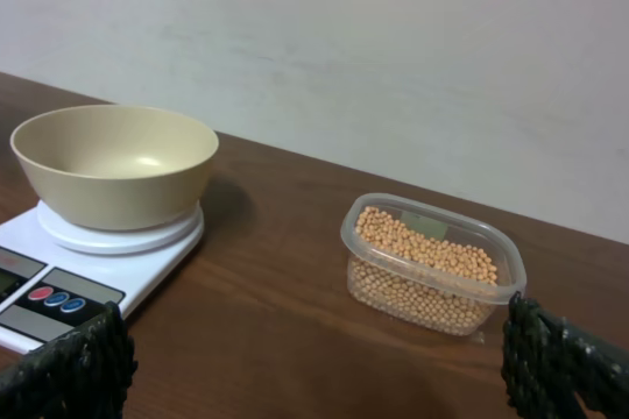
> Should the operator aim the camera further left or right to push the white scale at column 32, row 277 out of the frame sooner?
right
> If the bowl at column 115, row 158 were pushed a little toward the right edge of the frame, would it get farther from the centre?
no
